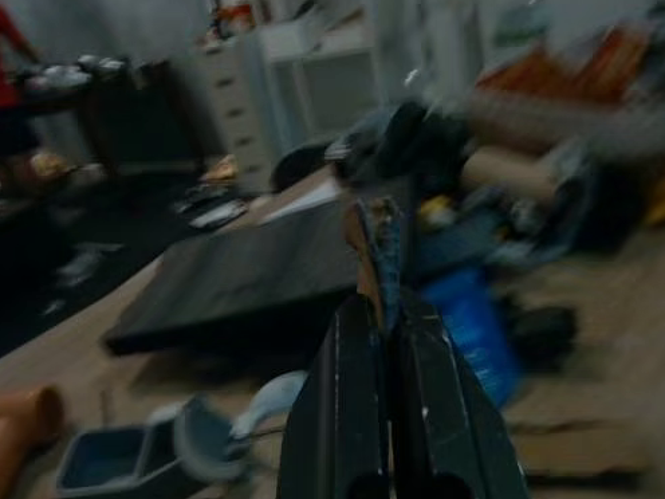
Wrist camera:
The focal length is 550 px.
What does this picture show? It shows a blurry wrist-camera view of my dark gripper in a messy, dimly lit room full of scattered objects.
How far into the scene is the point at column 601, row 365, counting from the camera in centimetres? 28.3 cm
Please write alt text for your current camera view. A robot gripper points into a dark, cluttered room with a large flat dark panel and piles of assorted items.
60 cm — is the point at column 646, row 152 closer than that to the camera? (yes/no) yes
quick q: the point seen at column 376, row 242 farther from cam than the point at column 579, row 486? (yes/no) no
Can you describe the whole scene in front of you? I'm looking at a dim, blurry, cluttered room, with my dark gripper fingers closed around or right against a small brown and blue item. Beyond them are a large dark flat panel, a bright blue item, a grey-blue plastic object with compartments and a heap of mixed things. At the back there are a pale drawer unit, white shelving and, on the left, part of a person in red beside a table.
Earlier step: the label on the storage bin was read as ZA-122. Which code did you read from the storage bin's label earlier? The label on the storage bin read ZA-122.
